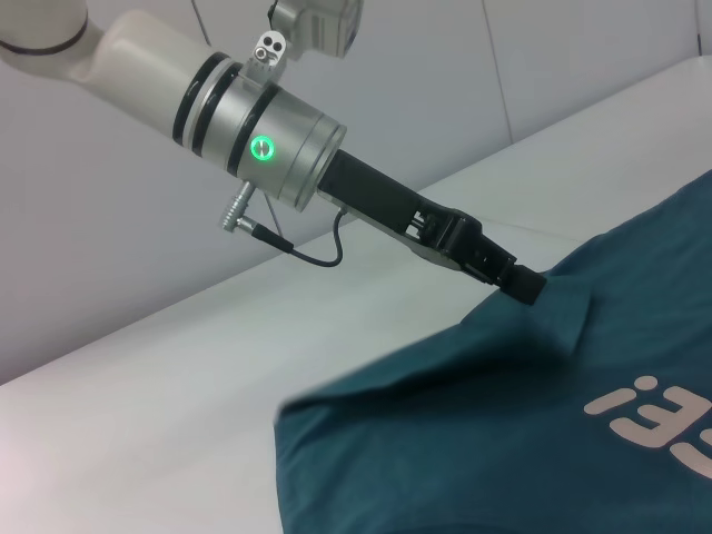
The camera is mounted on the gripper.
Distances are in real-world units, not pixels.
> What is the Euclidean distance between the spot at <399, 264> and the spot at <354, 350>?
15.4cm.
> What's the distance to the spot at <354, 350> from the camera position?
54.8cm.
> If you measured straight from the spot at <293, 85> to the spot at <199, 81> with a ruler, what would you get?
43.0cm.
